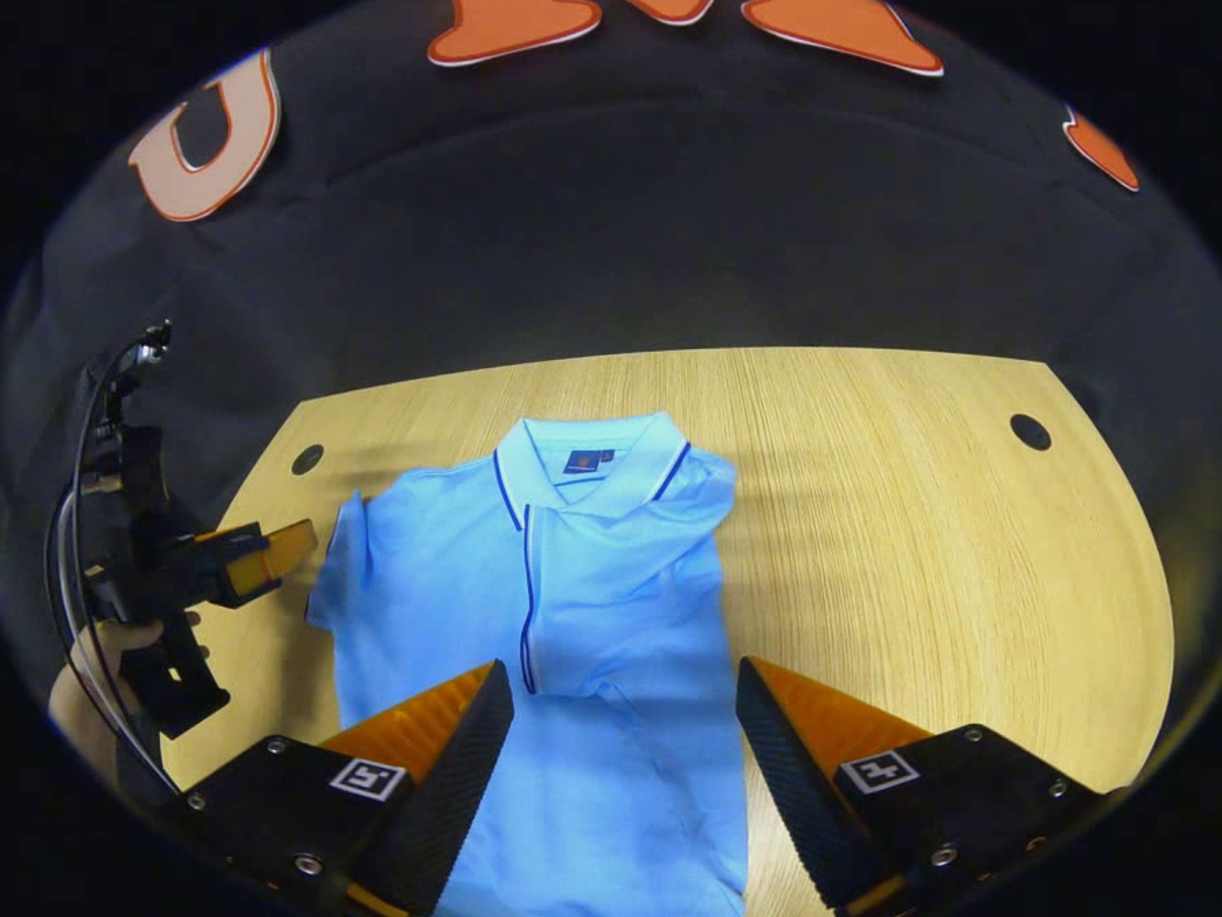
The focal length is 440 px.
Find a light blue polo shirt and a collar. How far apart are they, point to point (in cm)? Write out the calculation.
Light blue polo shirt: at (528, 557), depth: about 30.5 cm
Collar: at (638, 478), depth: about 34.7 cm
Difference in the image plane: about 10.3 cm
Depth difference = 34.7 - 30.5 = 4.2 cm
Distance = sqrt(difference in the image plane^2 + depth difference^2) = sqrt(10.3^2 + 4.2^2) = 11.1 cm
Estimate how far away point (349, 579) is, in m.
0.33
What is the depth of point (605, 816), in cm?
18.4
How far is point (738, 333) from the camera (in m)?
0.43
